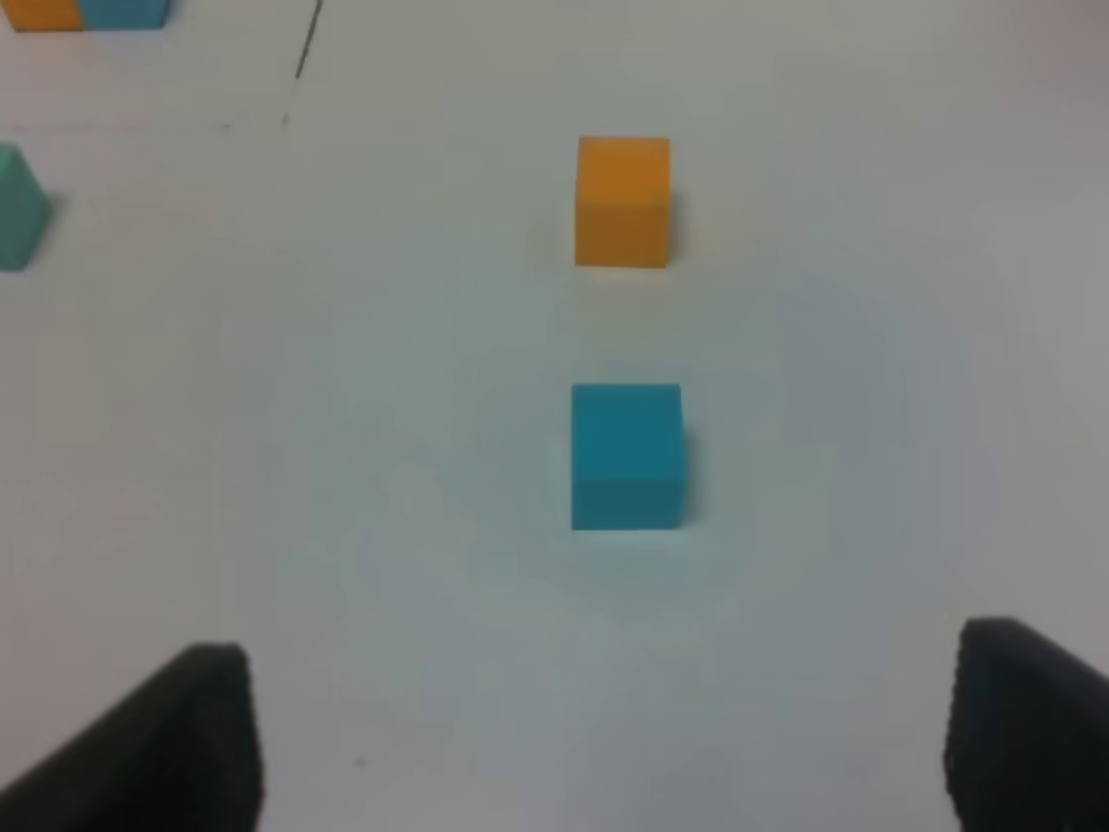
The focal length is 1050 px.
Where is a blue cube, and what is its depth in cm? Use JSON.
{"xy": [626, 455], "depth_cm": 36.7}
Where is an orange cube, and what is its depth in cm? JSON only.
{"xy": [622, 201], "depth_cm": 44.1}
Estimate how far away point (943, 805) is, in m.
0.335
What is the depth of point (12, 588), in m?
0.377
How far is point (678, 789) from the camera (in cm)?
33.8
